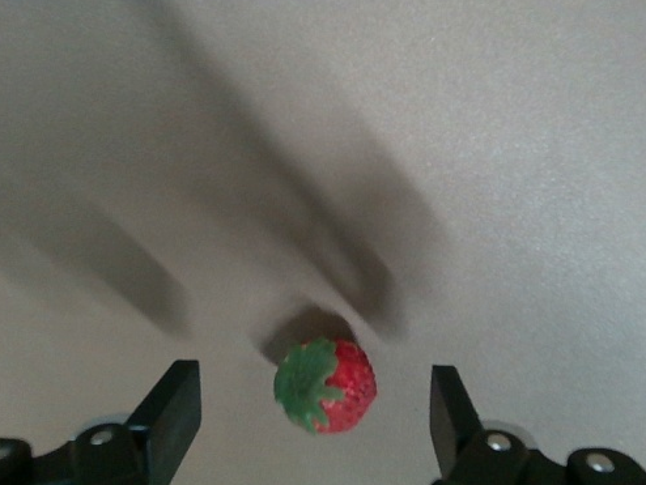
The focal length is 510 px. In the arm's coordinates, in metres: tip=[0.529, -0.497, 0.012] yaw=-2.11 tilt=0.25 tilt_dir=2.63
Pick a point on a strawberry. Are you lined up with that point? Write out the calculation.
Strawberry: pixel (326, 386)
Going straight down, the gripper lands at: (314, 402)
Error right in the image ≈ 0.004 m
Error up in the image ≈ 0.011 m
Image right, in the arm's axes = (cos(yaw), sin(yaw)) = (cos(-2.11), sin(-2.11)) = (-0.513, -0.858)
Image up, in the arm's axes = (-sin(yaw), cos(yaw)) = (0.858, -0.513)
Move = error right × image right + error up × image up = 0.004 × (-0.513, -0.858) + 0.011 × (0.858, -0.513) = (0.007, -0.009) m
Target = tip + move = (0.529, -0.497) + (0.007, -0.009) = (0.536, -0.506) m
Length of the move = √(0.007² + (-0.009)²) = 0.011 m
Lined up (within 0.02 m)? 0.011 < 0.02, so yes
